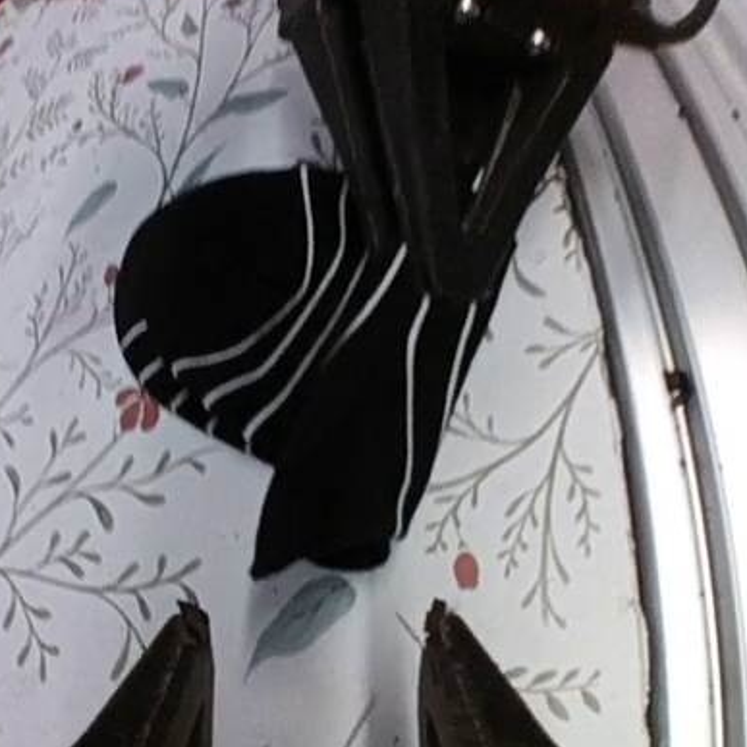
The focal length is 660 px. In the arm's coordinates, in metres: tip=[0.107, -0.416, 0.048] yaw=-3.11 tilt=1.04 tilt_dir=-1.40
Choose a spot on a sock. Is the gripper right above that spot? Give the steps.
Sock: at (294, 346)
Spot straight below the gripper: (361, 654)
Offset right in the image ≈ -0.014 m
Offset up in the image ≈ 0.075 m
Image right, in the arm's axes = (cos(yaw), sin(yaw)) = (cos(-3.11), sin(-3.11)) = (-1.000, -0.032)
Image up, in the arm's axes = (-sin(yaw), cos(yaw)) = (0.032, -1.000)
Move = offset right × image right + offset up × image up = -0.014 × (-1.000, -0.032) + 0.075 × (0.032, -1.000) = (0.016, -0.075) m
Target = tip + move = (0.107, -0.416) + (0.016, -0.075) = (0.123, -0.491) m
Distance to move = √(0.016² + (-0.075)²) = 0.077 m
Lined up (within 0.02 m)? 0.077 ≥ 0.02, so no
